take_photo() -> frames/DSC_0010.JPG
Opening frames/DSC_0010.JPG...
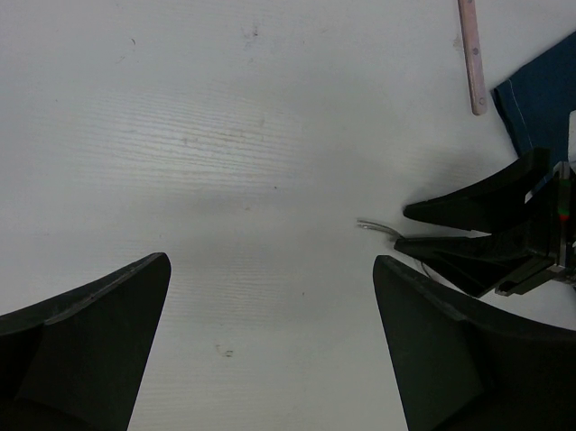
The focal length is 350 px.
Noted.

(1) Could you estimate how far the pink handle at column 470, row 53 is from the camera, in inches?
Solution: 12.9in
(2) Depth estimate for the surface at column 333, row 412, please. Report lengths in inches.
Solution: 13.3in
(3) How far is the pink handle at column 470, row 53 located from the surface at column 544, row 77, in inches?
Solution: 3.4in
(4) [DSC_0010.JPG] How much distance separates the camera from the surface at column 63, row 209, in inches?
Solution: 10.6in
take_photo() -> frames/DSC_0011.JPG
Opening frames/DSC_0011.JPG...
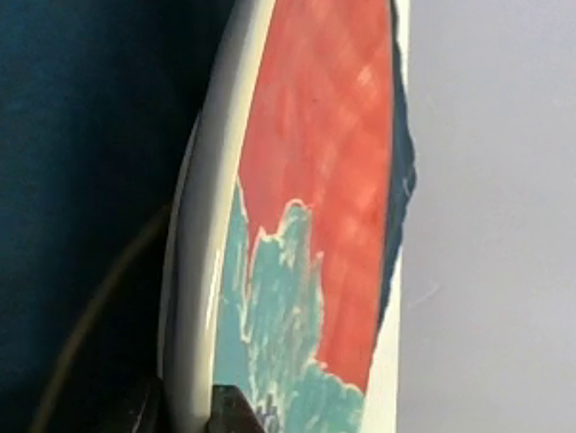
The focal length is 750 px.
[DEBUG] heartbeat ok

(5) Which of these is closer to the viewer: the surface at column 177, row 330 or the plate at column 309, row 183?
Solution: the surface at column 177, row 330
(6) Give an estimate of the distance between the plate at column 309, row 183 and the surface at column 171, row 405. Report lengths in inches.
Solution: 5.3in
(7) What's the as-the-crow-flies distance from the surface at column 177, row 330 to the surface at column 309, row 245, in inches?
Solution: 5.3in
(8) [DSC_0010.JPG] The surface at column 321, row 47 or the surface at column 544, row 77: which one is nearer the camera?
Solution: the surface at column 321, row 47
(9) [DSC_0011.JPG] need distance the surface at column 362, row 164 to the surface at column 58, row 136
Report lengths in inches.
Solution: 6.6in
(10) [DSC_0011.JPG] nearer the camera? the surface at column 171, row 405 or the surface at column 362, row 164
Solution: the surface at column 171, row 405
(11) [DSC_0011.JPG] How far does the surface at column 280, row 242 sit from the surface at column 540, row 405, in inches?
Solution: 16.6in
